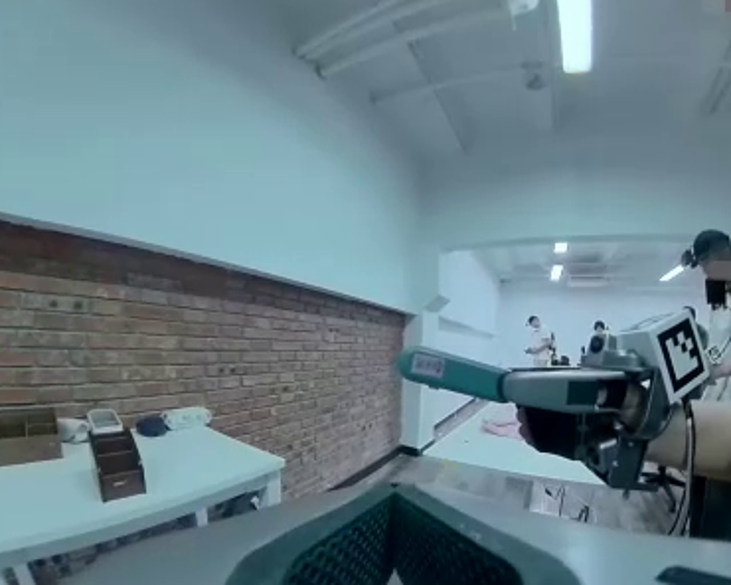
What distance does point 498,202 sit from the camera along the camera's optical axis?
100.37 inches

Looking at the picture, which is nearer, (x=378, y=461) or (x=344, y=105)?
(x=344, y=105)

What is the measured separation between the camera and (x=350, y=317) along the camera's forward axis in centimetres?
211.4

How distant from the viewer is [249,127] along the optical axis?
131.0 cm

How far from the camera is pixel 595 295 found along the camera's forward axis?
15.201ft

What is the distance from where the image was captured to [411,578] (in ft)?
0.24

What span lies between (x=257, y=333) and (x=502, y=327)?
16.890 ft

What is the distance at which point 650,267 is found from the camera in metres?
3.98

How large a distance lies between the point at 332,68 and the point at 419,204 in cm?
156.8

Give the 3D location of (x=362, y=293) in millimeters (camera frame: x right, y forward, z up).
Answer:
(-20, 2020, -5)

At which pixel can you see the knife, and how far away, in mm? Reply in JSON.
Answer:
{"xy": [459, 376], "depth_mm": 221}

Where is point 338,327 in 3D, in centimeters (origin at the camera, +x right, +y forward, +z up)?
(-18.1, 199.6, -23.0)

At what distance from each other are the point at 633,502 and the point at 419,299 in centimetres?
248.0

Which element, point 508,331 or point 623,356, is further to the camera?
point 508,331

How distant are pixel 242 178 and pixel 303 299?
740mm

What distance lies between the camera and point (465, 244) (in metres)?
2.64

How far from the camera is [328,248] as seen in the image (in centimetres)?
175.6

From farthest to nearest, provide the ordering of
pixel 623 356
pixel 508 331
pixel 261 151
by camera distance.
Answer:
pixel 508 331
pixel 261 151
pixel 623 356
